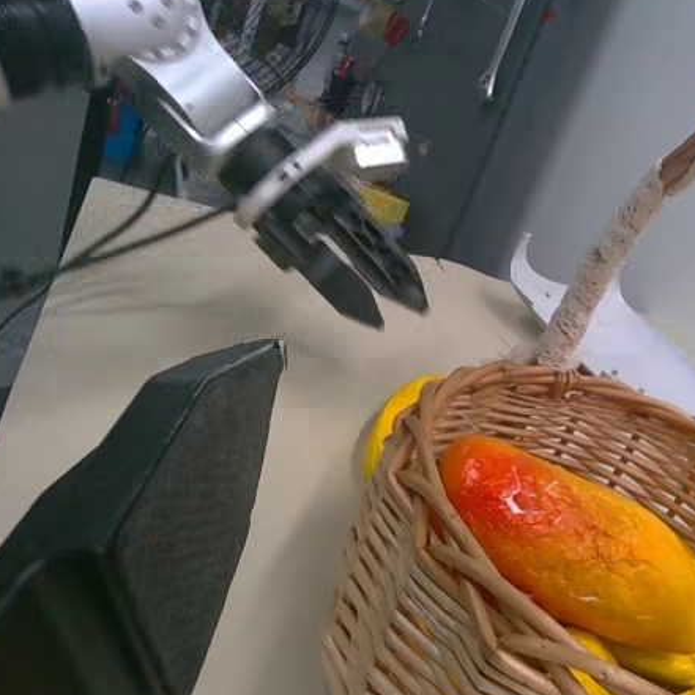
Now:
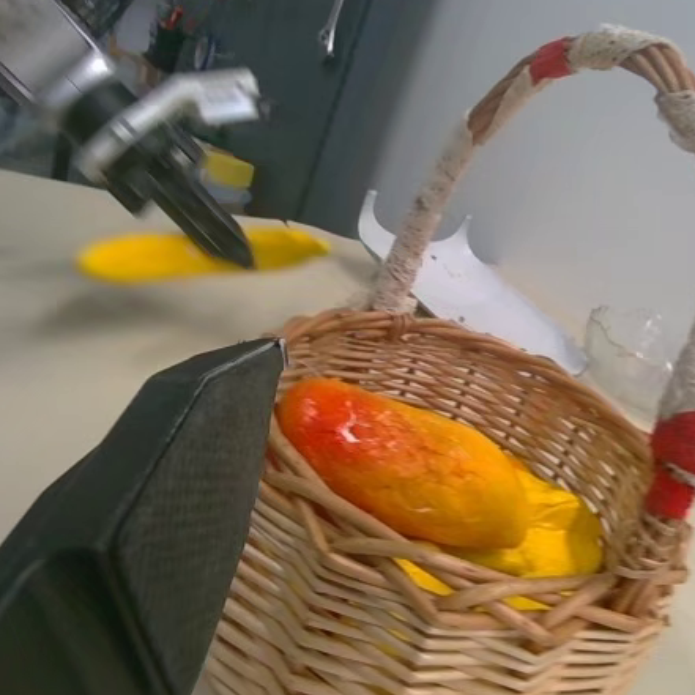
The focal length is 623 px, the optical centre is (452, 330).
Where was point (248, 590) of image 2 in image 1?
[398, 665]
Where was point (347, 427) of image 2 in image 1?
[511, 496]
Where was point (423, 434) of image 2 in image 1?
[592, 510]
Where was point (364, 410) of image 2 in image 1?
[530, 478]
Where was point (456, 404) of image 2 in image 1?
[615, 470]
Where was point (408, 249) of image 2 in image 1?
[580, 303]
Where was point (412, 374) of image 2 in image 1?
[570, 434]
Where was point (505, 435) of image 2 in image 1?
[668, 512]
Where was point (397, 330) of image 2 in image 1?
[561, 387]
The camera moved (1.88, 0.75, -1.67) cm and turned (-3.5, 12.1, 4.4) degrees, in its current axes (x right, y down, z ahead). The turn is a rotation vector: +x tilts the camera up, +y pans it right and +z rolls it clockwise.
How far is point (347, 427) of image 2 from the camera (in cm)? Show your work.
Same point in image 1: (511, 496)
Lens distortion: small
With the camera's turn undone = (511, 496) rotated by (3.5, -12.1, -4.4) degrees = (390, 456)
Disparity in x = 390 - 347 = 43 px
Pixels from centre = 390 - 452 = -62 px
Depth = (focal length * move right - pixels from centre * move ahead) / disparity = (623 * 1.88 - (-62) * (-1.67)) / 43 = (1171.24 - 103.54) / 43 = 1067.7 / 43 = 24.8 cm
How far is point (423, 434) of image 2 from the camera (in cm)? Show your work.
Same point in image 1: (592, 510)
Lens distortion: small
With the camera's turn undone = (592, 510) rotated by (3.5, -12.1, -4.4) degrees = (468, 459)
Disparity in x = 468 - 423 = 45 px
Pixels from centre = 468 - 452 = 16 px
Depth = (focal length * move right - pixels from centre * move ahead) / disparity = (623 * 1.88 - 16 * (-1.67)) / 45 = (1171.24 - (-26.72)) / 45 = 1197.96 / 45 = 26.6 cm
